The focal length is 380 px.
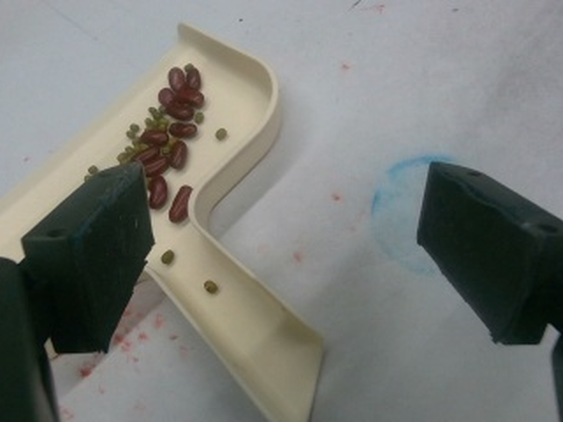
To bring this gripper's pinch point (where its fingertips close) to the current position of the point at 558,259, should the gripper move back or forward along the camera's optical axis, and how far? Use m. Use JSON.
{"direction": "back", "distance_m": 0.035}

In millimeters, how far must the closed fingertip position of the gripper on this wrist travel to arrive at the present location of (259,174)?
63

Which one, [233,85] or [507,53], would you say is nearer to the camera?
[507,53]

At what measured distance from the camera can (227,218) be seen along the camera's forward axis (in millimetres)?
162

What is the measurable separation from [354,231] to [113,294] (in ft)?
0.30

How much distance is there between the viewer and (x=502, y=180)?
144mm

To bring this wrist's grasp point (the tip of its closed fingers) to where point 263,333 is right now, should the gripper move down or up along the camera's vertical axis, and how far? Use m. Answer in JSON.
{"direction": "down", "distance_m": 0.048}

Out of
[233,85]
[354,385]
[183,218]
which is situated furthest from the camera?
[233,85]

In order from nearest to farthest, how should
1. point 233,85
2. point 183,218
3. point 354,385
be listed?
point 354,385 < point 183,218 < point 233,85

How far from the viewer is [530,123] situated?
0.15m

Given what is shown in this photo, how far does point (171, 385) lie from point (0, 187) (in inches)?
6.12

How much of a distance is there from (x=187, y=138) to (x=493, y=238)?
0.15 metres

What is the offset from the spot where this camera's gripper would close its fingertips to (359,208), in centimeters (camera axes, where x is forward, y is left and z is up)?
(4.3, -3.0, -0.4)

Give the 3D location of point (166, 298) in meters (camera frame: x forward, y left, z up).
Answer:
(0.151, 0.046, -0.035)

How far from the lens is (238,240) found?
0.16 meters

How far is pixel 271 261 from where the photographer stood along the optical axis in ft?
0.49

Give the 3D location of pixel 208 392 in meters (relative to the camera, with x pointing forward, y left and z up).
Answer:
(0.131, 0.025, -0.063)

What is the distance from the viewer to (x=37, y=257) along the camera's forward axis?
0.07m

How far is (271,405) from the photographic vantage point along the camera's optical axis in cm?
12.5

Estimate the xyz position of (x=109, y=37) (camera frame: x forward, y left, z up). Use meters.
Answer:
(0.246, 0.113, 0.114)

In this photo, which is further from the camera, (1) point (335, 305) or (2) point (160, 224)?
(2) point (160, 224)

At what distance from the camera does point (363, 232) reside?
0.479 ft

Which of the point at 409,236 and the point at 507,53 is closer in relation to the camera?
the point at 409,236

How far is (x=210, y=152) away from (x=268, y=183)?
3.6 cm

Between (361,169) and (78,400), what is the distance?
14.1 cm

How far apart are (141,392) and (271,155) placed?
0.11 metres

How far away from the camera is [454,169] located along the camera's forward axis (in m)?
0.10
